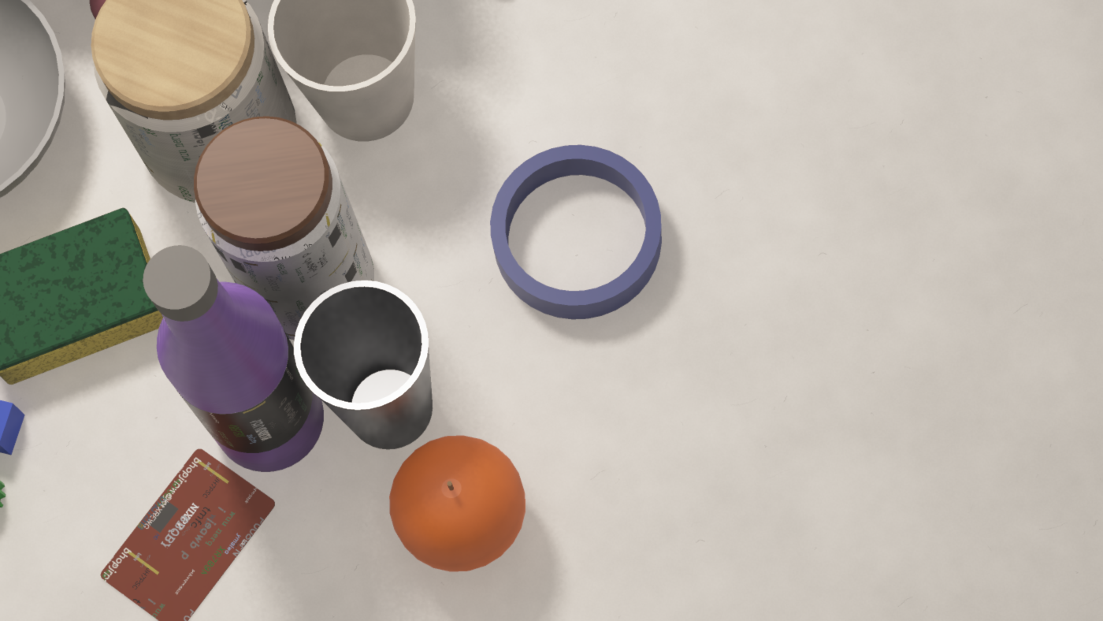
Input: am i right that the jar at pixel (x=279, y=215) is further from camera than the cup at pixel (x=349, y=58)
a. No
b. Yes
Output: a. No
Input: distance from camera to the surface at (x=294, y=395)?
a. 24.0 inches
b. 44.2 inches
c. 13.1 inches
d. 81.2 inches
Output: b. 44.2 inches
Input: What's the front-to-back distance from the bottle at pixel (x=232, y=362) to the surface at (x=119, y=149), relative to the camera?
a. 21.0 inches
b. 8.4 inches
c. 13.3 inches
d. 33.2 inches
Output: b. 8.4 inches
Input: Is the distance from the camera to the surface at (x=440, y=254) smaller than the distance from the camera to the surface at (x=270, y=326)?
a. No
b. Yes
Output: a. No
